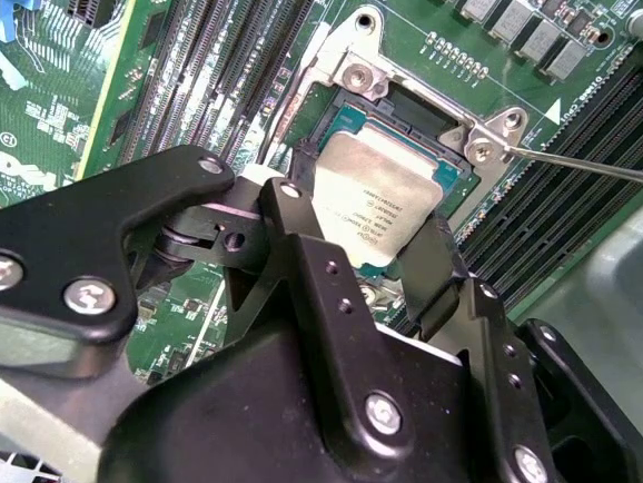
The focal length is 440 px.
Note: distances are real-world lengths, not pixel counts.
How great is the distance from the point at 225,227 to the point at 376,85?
2.50 inches

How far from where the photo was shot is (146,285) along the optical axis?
0.329ft

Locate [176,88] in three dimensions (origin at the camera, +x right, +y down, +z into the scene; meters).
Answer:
(-0.043, -0.046, 0.132)

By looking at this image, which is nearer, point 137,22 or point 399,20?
point 137,22

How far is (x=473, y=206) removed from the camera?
0.507ft

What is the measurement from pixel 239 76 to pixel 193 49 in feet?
0.048

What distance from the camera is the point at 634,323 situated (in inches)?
5.73

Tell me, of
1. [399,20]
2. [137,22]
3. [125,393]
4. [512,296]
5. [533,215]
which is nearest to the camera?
[125,393]

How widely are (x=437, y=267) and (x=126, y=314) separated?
94mm

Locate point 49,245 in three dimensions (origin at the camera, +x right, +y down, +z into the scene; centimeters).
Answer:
(-4.0, 0.1, 6.5)

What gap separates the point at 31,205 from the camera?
0.230 feet

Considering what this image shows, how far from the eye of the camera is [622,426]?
93 millimetres

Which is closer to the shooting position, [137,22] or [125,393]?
[125,393]

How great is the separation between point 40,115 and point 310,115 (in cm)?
8.6

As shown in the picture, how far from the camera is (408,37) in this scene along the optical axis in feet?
0.409

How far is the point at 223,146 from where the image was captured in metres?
0.142

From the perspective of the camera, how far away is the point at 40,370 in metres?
0.058

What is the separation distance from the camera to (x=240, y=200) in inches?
4.27

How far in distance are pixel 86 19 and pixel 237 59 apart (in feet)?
0.130

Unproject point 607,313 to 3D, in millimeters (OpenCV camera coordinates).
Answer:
(103, 26, 155)

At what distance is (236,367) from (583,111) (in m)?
0.134

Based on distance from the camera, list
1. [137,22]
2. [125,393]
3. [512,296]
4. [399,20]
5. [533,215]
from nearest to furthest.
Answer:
[125,393] < [137,22] < [399,20] < [533,215] < [512,296]
